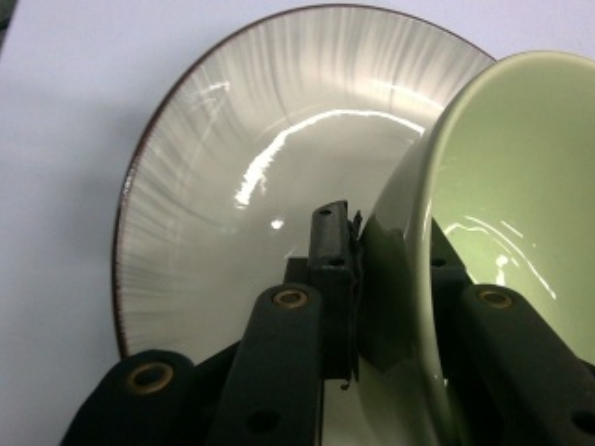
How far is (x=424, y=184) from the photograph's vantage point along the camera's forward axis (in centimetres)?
8.0

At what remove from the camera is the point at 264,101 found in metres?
0.13

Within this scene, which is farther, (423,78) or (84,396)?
(423,78)

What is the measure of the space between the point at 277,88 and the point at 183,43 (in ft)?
0.13

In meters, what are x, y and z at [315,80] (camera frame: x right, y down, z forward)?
(0.006, -0.050, 0.141)

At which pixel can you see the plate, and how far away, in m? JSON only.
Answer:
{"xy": [216, 186], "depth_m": 0.120}

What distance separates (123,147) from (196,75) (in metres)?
0.04

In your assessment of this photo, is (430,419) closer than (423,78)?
Yes

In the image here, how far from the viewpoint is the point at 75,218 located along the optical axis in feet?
0.38

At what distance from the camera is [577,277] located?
16.2cm

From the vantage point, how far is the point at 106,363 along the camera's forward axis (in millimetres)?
108

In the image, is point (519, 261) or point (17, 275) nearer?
point (17, 275)

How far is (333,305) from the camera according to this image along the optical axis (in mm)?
82

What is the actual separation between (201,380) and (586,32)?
0.32m

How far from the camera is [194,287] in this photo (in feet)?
0.36

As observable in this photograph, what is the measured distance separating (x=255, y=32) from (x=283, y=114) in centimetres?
2.7

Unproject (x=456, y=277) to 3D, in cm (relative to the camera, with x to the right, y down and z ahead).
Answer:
(3.2, 1.1, 7.7)

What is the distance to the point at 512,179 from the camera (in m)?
0.16
